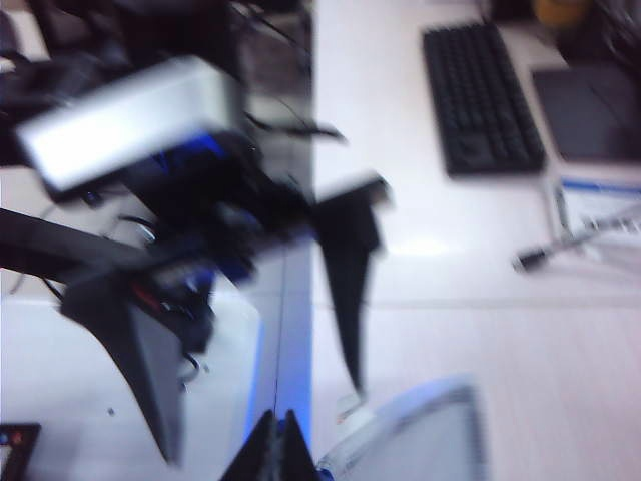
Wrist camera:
I'd like the distance from the camera to the point at (286, 199). (Unit: cm) Digits only.
=> 23
I'd like the distance from the camera to the keyboard at (480, 94). (Unit: cm) Digits only.
=> 75
I'd like the distance from the camera to the point at (134, 108). (Unit: cm) Digits only.
=> 15
I'd like the distance from the camera to the point at (195, 44). (Unit: cm) Digits only.
=> 22
I'd like the distance from the camera to the point at (507, 353). (Unit: cm) Digits only.
=> 51
